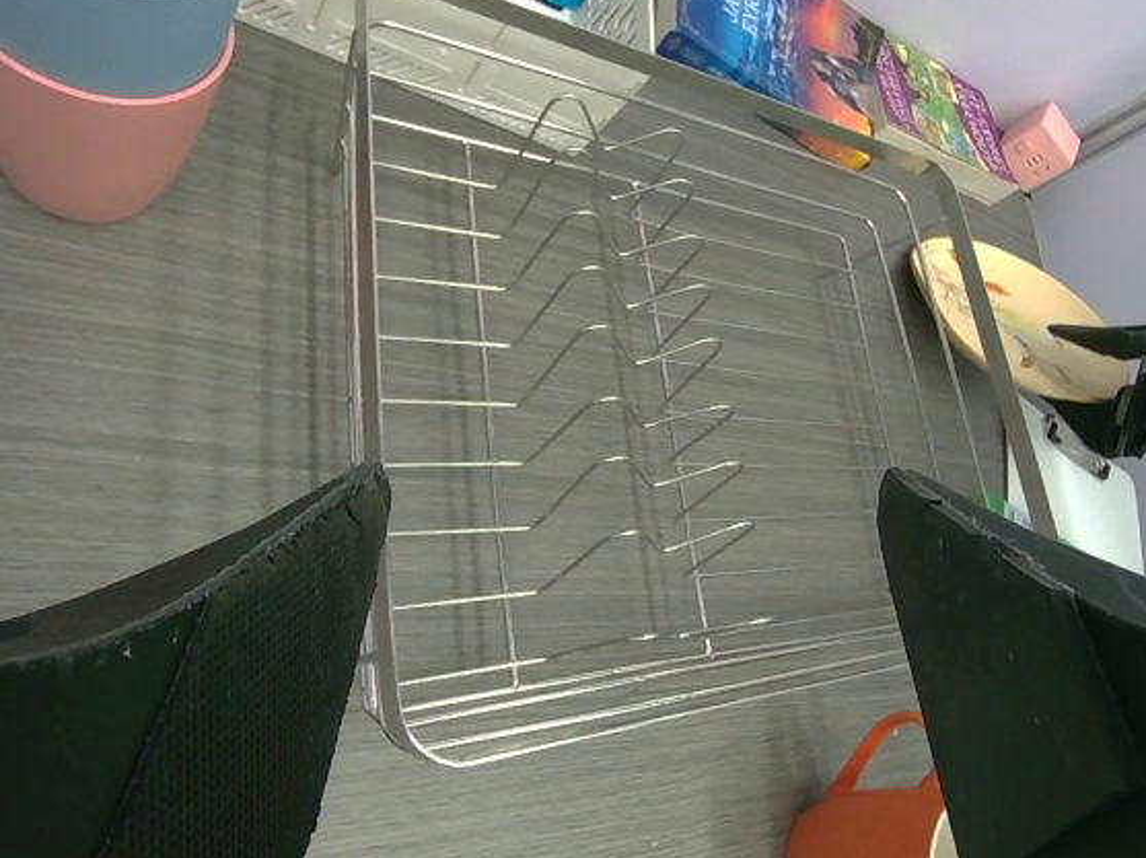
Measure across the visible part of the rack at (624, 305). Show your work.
Physical size ≈ 34.3 cm
Edge pixels: (662, 61), (681, 717)
Apparent size = √((681 − 662)² + (717 − 61)²) = 656 px
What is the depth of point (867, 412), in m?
0.59
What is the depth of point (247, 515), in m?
0.33
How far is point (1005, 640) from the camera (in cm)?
10.0
